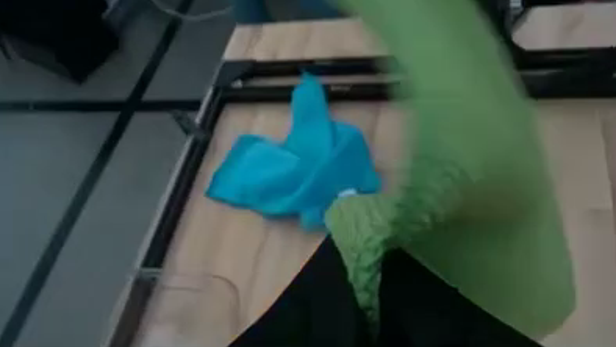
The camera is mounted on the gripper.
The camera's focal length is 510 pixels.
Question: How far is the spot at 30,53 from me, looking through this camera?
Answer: Maybe 2376 mm.

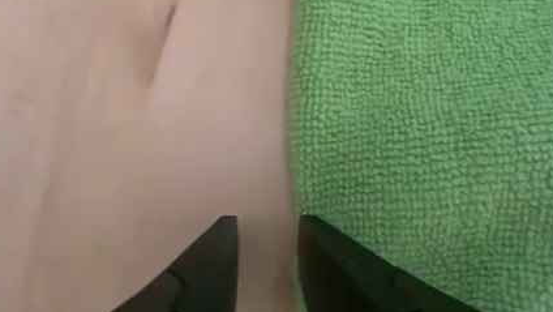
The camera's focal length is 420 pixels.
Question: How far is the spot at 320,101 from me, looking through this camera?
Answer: Maybe 124 mm.

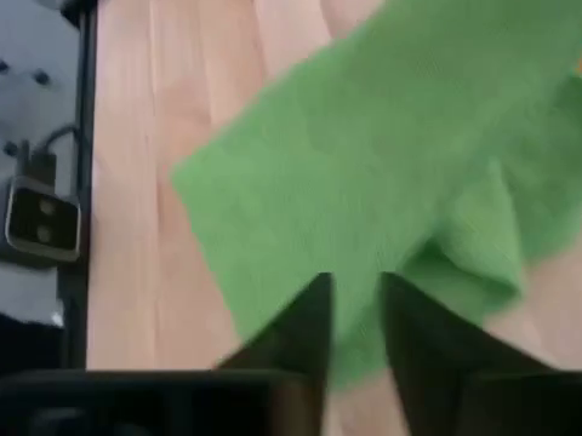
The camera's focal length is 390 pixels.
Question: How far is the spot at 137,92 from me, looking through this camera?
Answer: Maybe 319 mm.

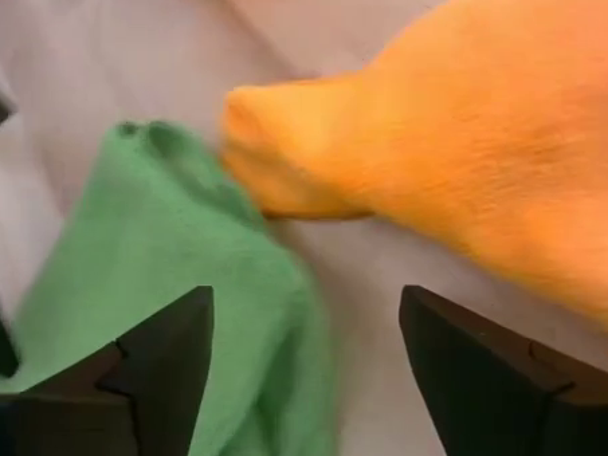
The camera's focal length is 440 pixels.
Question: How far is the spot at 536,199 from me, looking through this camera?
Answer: Maybe 107 mm.

